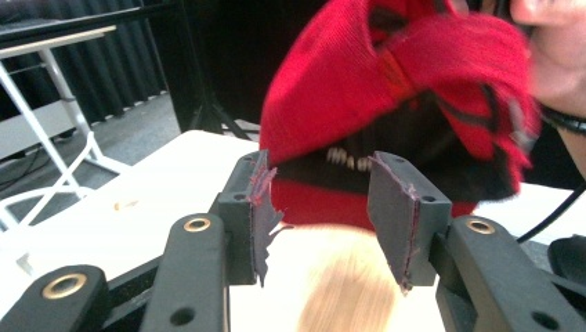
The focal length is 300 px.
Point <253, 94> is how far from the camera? 1642 millimeters or so.
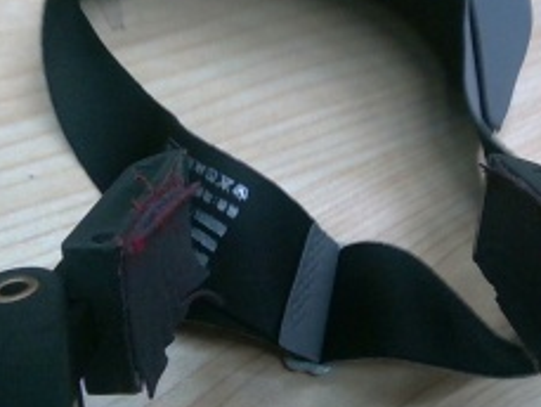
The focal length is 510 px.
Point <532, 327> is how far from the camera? 84 millimeters or so.
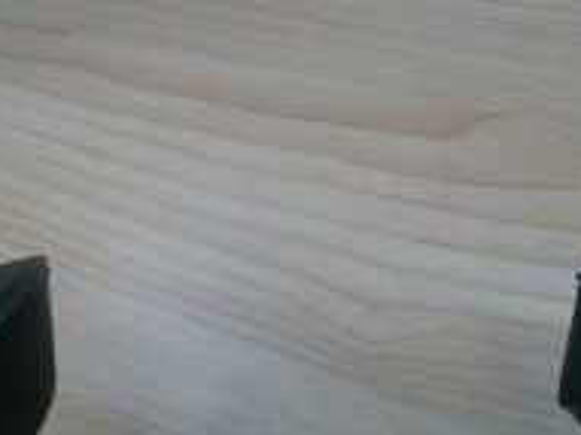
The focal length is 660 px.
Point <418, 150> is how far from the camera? 167 millimeters or so.
